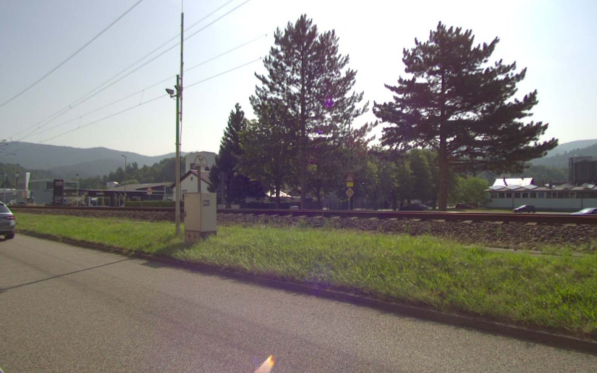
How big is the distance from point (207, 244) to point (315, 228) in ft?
10.1

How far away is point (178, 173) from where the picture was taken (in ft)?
37.1

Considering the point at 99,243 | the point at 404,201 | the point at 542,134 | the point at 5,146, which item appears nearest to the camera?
the point at 99,243

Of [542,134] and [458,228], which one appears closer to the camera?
[458,228]

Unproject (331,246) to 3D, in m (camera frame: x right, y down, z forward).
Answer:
(0.62, 1.10, 7.22)

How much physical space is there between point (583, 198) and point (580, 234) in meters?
84.1

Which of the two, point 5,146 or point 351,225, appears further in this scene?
point 5,146

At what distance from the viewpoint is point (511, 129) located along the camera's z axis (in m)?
20.5

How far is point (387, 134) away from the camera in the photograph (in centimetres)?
2287

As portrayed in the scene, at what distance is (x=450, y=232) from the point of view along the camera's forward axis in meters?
8.18

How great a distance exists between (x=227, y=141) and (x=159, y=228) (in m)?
36.1

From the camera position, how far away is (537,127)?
20.3 m

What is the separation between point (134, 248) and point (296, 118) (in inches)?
975

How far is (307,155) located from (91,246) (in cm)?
2199

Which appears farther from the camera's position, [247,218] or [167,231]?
[247,218]

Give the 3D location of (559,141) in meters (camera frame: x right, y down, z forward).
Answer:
(15.15, -2.52, 22.15)

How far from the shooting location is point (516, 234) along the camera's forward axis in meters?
7.43

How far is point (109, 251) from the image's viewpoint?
1052 centimetres

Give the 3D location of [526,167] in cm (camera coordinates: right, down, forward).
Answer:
(1492, -119, 2496)

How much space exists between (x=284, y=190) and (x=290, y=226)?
30.3 m

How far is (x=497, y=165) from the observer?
22.8 meters

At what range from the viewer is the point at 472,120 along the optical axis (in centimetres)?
2298

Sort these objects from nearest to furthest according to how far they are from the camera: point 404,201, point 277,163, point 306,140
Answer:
point 306,140
point 277,163
point 404,201
